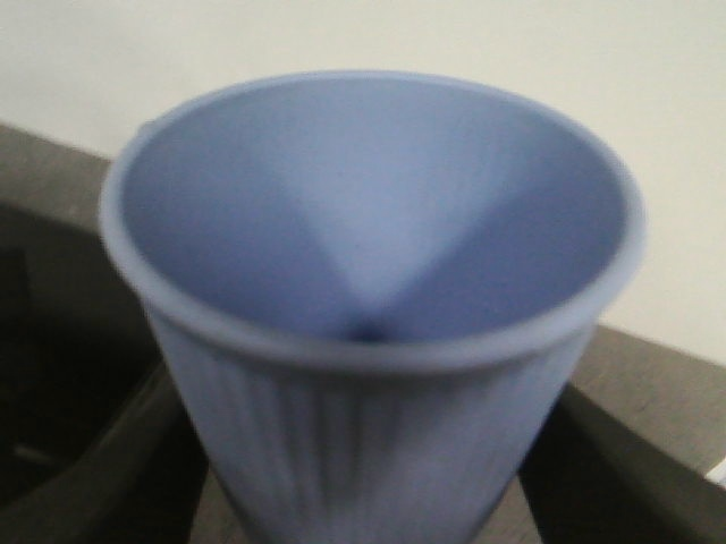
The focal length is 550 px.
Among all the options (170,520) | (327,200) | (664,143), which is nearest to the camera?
(170,520)

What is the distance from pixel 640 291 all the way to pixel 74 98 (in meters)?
0.490

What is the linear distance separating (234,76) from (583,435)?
397 mm

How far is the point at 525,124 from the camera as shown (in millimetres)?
117

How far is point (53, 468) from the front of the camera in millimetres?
264

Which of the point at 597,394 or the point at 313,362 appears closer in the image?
the point at 313,362

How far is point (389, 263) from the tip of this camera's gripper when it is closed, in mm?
46

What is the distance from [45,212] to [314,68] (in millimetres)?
223

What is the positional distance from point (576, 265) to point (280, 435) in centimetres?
6.1

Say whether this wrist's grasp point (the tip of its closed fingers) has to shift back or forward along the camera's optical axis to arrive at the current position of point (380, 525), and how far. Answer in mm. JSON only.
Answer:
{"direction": "back", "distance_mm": 29}

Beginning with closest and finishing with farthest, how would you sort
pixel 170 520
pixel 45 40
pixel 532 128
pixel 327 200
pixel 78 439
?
pixel 170 520
pixel 532 128
pixel 327 200
pixel 78 439
pixel 45 40

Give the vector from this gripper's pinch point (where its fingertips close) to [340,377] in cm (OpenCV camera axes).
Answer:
(-0.4, -1.8, -5.0)

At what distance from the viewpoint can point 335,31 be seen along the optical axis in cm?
38.8

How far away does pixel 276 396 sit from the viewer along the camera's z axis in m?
0.073

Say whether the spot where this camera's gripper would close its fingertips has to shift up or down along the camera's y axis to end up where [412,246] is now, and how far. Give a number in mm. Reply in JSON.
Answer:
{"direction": "up", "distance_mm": 35}

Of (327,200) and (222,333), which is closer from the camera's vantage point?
(222,333)

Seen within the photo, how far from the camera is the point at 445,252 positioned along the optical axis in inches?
5.62

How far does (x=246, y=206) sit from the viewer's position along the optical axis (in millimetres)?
127

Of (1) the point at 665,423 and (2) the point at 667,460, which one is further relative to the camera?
(1) the point at 665,423

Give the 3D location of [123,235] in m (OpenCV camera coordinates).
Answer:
(-0.036, -0.004, 0.082)

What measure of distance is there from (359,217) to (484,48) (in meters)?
0.275

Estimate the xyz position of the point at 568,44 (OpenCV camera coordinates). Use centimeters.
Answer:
(13.0, -13.9, 36.2)

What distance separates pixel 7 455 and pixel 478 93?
27.1 centimetres

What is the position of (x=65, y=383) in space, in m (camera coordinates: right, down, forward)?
(-0.163, 0.066, 0.302)

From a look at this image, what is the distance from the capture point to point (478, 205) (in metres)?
0.132

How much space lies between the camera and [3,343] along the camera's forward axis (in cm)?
31.0

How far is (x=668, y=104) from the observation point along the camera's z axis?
0.369 m
